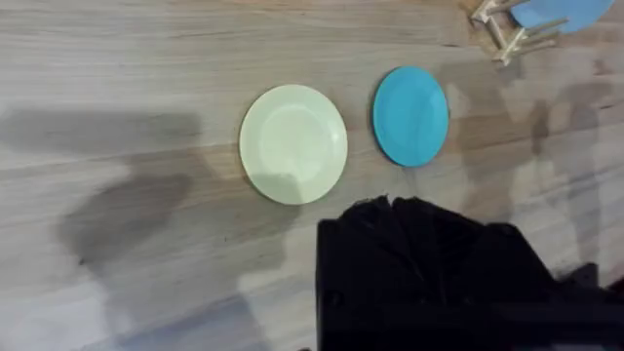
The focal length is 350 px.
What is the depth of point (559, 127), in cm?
57.4
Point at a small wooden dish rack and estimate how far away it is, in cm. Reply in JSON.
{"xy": [507, 35], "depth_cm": 49.4}
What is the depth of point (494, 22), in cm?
46.9
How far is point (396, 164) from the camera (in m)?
0.412
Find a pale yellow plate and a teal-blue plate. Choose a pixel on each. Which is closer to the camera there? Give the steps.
Pale yellow plate: pixel (292, 143), depth: about 34.6 cm
Teal-blue plate: pixel (409, 115), depth: about 41.4 cm
Comparison: 34.6 < 41.4
Answer: pale yellow plate
